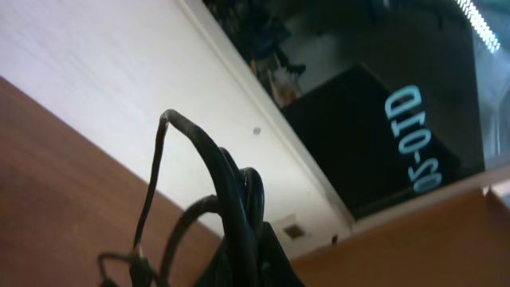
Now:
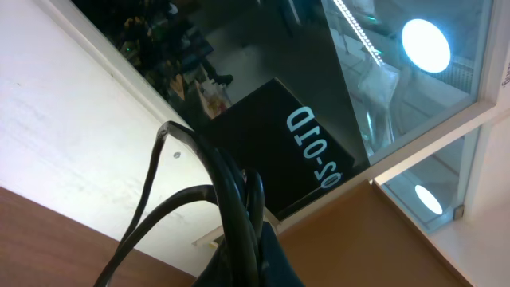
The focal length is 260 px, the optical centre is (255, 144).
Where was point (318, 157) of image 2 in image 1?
[417, 151]
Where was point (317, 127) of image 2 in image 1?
[423, 115]
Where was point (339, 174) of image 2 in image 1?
[440, 177]
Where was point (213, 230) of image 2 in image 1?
[285, 218]
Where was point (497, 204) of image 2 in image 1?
out of view
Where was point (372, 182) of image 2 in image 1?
[488, 191]
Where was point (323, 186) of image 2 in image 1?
[416, 187]
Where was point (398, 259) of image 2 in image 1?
out of view
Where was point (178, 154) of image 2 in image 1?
[258, 130]
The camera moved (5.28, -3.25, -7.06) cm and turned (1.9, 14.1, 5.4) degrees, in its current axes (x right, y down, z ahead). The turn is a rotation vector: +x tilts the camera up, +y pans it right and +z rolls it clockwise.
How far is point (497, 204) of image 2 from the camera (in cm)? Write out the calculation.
Match in image 1: out of view, so can't triangulate
Estimated depth ≈ 159.7 cm
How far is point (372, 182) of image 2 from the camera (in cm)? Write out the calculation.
Match in image 1: (488, 191)
Lens distortion: small
Corrected for the turn = (488, 191) rotated by (-1.9, -14.1, -5.4) degrees = (396, 176)
Parallax in x = 396 − 372 = 24 px
Pixels from centre = 396 − 255 = 141 px
Depth = (focal length × move right − pixels from centre × move ahead) / parallax = (260 × 5.28 − 141 × (-7.06)) / 24 = (1372.8 − (-995.46)) / 24 = 2368.26 / 24 = 98.7 cm
